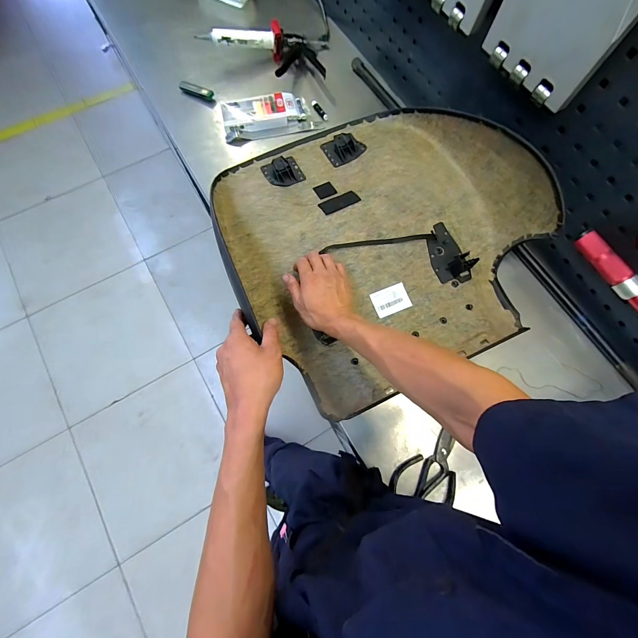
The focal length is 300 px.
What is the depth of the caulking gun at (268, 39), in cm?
70.7
